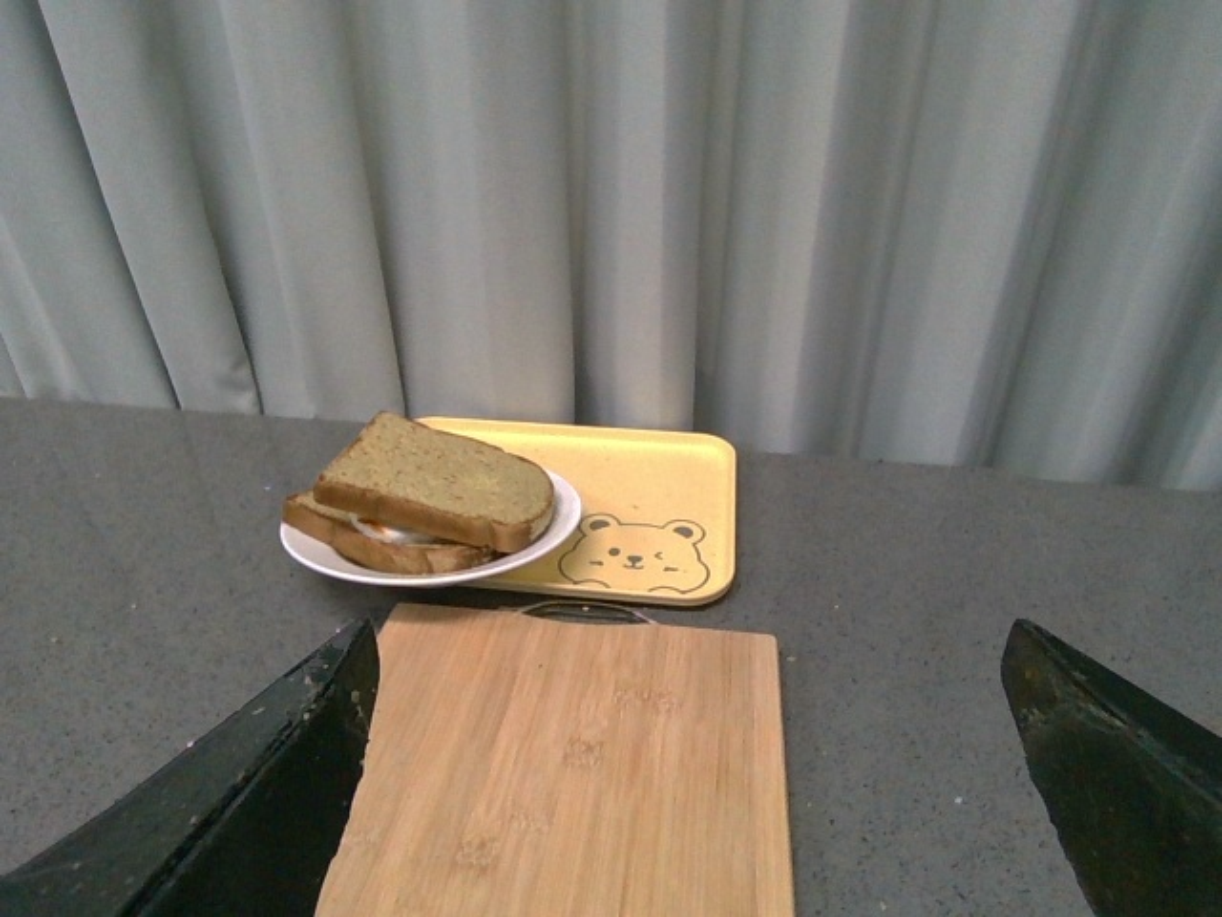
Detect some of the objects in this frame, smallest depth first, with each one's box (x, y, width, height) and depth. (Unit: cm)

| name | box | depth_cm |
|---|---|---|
| wooden cutting board | [317, 604, 475, 313] | 38.6 |
| sandwich | [283, 413, 271, 162] | 47.5 |
| white plate | [281, 472, 299, 116] | 48.2 |
| gray curtain | [0, 0, 1222, 489] | 58.8 |
| yellow tray | [420, 416, 317, 190] | 58.9 |

